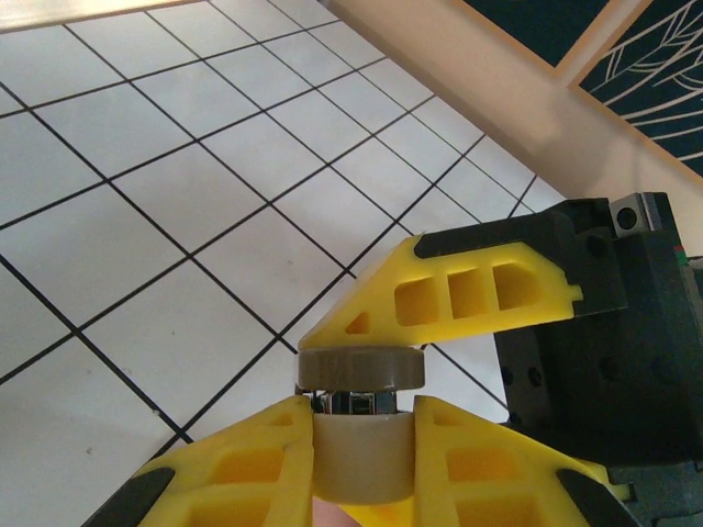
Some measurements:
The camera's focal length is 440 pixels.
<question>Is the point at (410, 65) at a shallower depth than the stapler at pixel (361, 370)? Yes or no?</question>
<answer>No</answer>
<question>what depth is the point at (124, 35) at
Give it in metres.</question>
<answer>0.480 metres</answer>
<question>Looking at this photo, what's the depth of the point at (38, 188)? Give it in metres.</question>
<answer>0.341 metres</answer>
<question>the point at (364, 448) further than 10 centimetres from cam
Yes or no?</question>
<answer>No</answer>
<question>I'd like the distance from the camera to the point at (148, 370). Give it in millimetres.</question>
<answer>298 millimetres</answer>
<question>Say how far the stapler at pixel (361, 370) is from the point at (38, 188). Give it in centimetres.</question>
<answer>36.8 centimetres</answer>
